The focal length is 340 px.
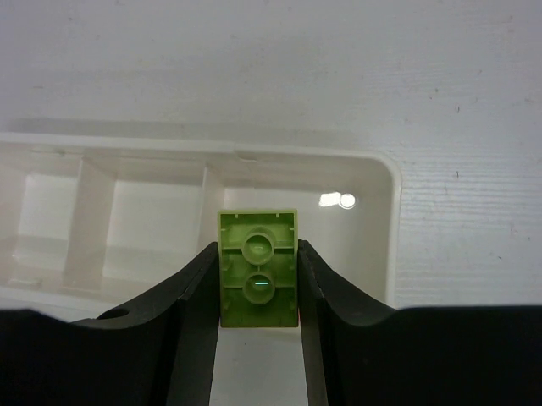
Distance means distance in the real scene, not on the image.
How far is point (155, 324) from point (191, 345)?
27 millimetres

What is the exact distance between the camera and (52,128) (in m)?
0.27

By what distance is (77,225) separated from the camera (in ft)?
0.71

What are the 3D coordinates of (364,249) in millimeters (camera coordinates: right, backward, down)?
(59, -214, 28)

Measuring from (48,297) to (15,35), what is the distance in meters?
0.25

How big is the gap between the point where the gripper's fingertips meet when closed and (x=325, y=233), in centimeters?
8.5

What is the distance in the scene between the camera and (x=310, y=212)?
0.745ft

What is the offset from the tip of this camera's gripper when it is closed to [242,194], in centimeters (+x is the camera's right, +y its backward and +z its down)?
(-1.6, -8.6, -2.7)

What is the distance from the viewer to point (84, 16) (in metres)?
0.28

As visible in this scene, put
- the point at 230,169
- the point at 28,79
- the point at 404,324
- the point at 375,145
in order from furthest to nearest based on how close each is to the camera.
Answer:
the point at 28,79 → the point at 375,145 → the point at 230,169 → the point at 404,324

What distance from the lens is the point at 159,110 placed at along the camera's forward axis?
259 mm

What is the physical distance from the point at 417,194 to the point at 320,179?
0.07 m

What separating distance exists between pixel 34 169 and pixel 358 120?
0.25 metres

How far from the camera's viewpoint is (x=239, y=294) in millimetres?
132

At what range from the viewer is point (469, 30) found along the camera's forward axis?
227 millimetres

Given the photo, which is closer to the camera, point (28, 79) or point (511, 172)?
point (511, 172)

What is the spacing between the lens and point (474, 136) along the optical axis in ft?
0.71

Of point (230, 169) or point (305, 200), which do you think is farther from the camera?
point (305, 200)

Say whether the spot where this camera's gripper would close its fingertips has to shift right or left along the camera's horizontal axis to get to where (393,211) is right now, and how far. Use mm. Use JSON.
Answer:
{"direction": "right", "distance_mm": 64}

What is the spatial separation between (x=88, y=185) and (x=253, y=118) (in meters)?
0.12

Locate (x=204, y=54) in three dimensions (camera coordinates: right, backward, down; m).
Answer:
(-0.053, -0.258, -0.117)

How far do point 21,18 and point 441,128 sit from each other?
36.1cm

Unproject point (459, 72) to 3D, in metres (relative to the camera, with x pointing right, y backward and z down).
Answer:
(0.127, -0.225, -0.090)

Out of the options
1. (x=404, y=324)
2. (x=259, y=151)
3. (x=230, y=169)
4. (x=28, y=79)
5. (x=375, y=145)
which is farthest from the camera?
(x=28, y=79)

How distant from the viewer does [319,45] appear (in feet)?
0.80

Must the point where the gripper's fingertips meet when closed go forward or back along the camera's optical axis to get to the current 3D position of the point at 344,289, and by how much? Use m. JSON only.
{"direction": "back", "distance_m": 0.060}
